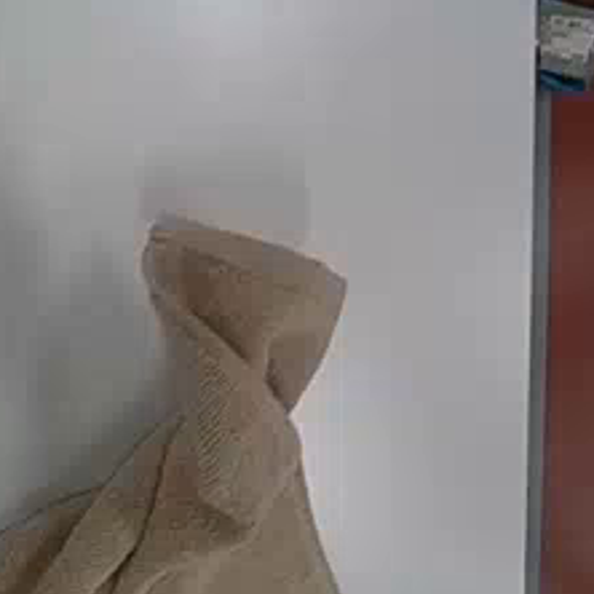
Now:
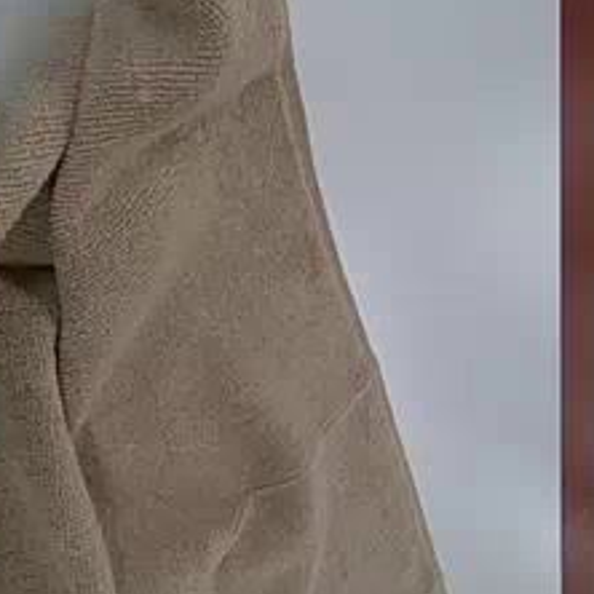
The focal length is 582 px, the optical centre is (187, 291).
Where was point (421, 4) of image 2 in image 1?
[410, 336]
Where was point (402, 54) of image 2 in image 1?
[392, 376]
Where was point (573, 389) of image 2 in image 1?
[568, 507]
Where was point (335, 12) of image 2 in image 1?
[339, 356]
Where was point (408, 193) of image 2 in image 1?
[390, 480]
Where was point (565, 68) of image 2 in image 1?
[571, 202]
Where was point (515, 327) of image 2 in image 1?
[480, 572]
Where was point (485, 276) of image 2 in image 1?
[455, 535]
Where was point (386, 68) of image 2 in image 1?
[378, 389]
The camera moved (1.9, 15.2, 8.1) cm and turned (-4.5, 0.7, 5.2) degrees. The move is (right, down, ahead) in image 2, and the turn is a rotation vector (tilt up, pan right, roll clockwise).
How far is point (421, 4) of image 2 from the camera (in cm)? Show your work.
Same point in image 1: (410, 336)
Lens distortion: small
With the camera's turn undone = (410, 336) rotated by (4.5, -0.7, -5.2) degrees = (403, 270)
Shift in y = 270 − 4 = 266 px
Pixels from centre = 270 − 291 = -21 px
Depth = (focal length × move down − pixels from centre × move ahead) / shift = (582 × 15.2 − (-21) × 8.1) / 266 = (8846.4 − (-170.1)) / 266 = 9016.5 / 266 = 33.9 cm
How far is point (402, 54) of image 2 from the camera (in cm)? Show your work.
Same point in image 1: (392, 376)
Lens distortion: small
With the camera's turn undone = (392, 376) rotated by (4.5, -0.7, -5.2) degrees = (387, 311)
Shift in y = 311 − 54 = 257 px
Pixels from centre = 311 − 291 = 20 px
Depth = (focal length × move down − pixels from centre × move ahead) / shift = (582 × 15.2 − 20 × 8.1) / 257 = (8846.4 − 162) / 257 = 8684.4 / 257 = 33.8 cm
